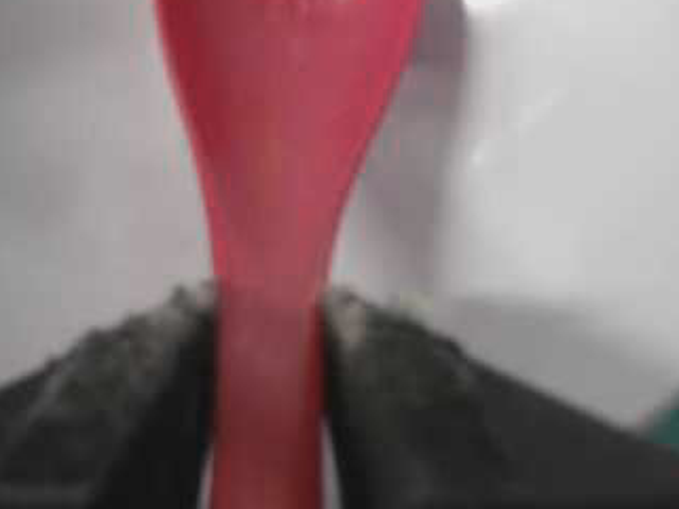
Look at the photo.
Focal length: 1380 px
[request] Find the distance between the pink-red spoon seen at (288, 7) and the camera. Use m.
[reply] Roughly 0.189 m.
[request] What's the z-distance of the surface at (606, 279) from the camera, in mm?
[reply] Roughly 178 mm.
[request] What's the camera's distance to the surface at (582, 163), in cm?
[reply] Roughly 19.0 cm.
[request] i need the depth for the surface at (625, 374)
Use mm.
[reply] Roughly 167 mm.
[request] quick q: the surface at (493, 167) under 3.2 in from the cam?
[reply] No.
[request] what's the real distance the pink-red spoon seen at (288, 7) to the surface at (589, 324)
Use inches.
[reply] Roughly 2.3 in.
